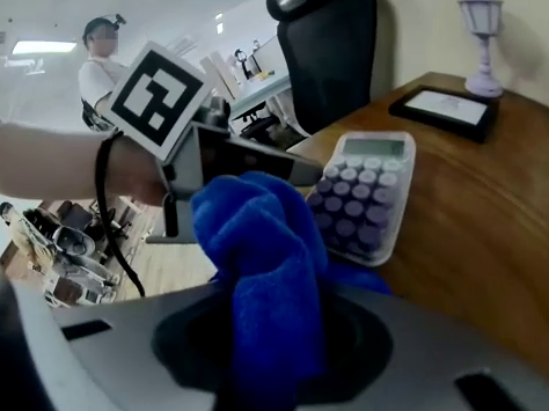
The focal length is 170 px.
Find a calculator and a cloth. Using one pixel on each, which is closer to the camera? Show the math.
Calculator: pixel (358, 202), depth: about 14.9 cm
Cloth: pixel (255, 226), depth: about 8.2 cm
Comparison: 8.2 < 14.9
Closer: cloth
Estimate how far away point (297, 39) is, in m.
0.578
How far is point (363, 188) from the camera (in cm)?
15.4
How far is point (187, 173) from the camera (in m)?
0.111
